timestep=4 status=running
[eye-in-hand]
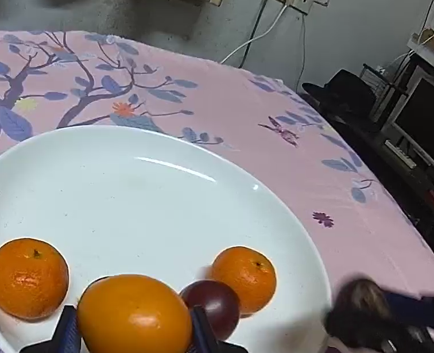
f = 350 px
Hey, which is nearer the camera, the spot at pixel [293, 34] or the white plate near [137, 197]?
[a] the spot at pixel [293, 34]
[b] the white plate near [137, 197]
[b]
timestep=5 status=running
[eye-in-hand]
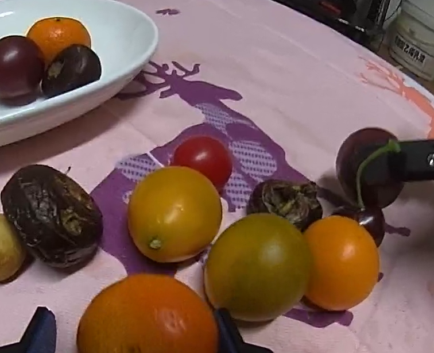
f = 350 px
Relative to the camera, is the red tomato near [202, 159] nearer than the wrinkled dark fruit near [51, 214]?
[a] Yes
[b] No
[b]
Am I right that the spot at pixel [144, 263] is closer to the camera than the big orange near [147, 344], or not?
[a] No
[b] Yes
[a]
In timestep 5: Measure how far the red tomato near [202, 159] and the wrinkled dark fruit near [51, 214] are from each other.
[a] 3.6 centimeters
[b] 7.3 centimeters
[b]
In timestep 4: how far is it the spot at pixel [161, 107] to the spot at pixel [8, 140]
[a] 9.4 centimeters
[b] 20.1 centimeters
[b]
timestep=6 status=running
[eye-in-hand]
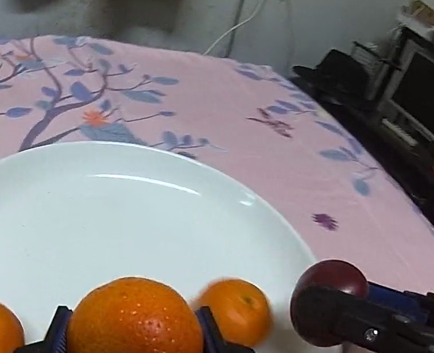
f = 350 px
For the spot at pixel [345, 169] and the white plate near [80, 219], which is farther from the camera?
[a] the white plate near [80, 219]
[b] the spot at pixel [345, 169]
[b]
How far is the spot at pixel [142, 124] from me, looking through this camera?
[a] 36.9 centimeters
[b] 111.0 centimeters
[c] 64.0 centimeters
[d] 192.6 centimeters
[a]
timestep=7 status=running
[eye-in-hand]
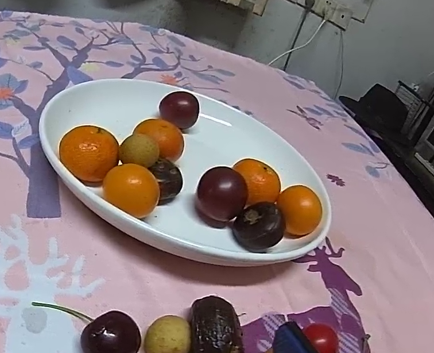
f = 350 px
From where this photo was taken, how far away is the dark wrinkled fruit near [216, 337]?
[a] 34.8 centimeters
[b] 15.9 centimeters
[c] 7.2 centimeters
[b]
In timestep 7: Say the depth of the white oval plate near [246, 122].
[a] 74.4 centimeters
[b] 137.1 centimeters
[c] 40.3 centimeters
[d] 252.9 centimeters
[c]
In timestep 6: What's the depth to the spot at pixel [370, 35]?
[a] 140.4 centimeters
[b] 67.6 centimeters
[a]
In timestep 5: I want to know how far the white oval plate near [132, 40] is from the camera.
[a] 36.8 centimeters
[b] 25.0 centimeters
[b]
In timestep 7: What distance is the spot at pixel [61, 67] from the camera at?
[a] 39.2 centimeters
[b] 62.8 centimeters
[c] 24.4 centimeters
[a]
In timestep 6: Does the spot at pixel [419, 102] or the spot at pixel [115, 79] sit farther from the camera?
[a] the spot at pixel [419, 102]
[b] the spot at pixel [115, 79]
[a]
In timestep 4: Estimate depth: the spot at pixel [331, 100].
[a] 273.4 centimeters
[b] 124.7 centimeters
[b]
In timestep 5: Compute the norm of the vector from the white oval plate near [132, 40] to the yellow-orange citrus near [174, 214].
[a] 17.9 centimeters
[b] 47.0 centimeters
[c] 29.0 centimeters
[a]
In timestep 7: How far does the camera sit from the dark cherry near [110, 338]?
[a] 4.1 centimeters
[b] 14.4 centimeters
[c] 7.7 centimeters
[b]
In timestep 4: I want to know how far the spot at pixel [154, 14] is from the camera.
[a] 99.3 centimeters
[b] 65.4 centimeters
[a]
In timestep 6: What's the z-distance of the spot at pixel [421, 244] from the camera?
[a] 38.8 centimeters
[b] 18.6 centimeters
[a]
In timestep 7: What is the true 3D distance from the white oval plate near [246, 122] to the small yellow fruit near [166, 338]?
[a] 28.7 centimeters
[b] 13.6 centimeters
[a]
